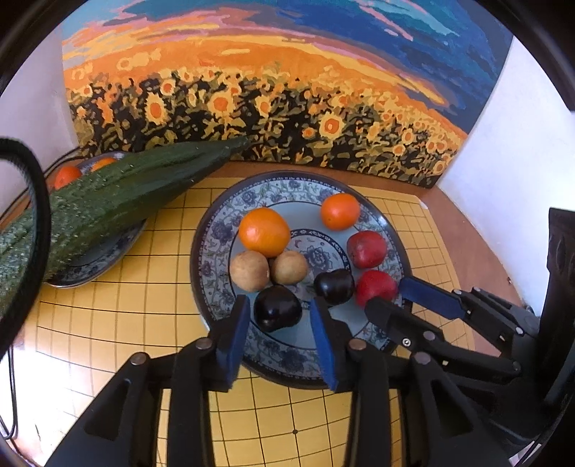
Measure how much further back pixel (186, 134) is relative to pixel (110, 232). (in cm) Number only.
Answer:
6.7
Where along the depth axis is pixel (206, 157), counting from the camera, in cm? Number only.
Answer:
14.9
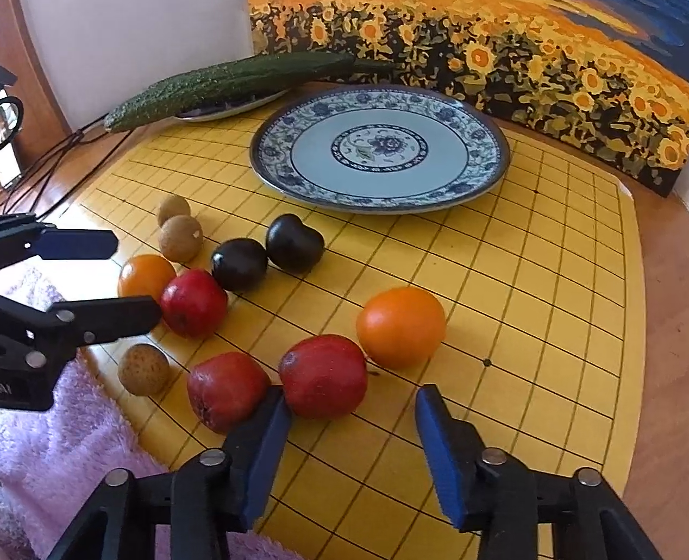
Where along the depth axis is pixel (208, 319), counting from the camera, in cm? Number only.
Answer:
13.3
